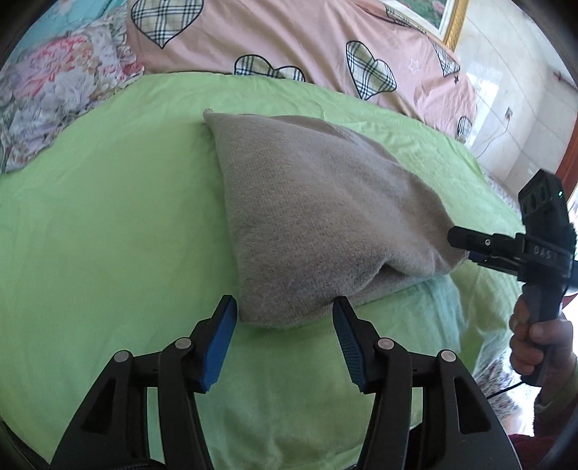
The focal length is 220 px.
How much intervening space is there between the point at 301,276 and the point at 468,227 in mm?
379

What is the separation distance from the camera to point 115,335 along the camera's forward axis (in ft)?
0.333

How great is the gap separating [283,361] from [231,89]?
50.5cm

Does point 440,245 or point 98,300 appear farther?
point 440,245

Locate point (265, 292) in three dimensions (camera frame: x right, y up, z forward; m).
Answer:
(-0.010, -0.027, 0.116)

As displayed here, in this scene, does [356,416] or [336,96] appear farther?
[336,96]

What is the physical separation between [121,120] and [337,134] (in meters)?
0.356

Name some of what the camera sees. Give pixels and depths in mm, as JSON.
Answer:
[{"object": "folded beige knit garment", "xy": [318, 217], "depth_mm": 127}, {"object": "green sheet", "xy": [108, 224], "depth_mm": 149}]

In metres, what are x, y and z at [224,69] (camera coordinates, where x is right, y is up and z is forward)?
(-0.160, 0.457, 0.444)

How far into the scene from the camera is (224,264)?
157 mm

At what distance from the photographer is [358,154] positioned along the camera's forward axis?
20.5cm

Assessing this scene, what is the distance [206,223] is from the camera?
0.579 feet

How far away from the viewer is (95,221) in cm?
14.6

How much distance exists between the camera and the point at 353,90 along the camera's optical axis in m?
0.546

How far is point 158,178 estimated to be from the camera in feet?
0.649

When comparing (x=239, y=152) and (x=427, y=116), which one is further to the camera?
(x=427, y=116)

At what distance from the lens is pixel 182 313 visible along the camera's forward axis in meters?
0.126

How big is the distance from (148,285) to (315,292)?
111 mm
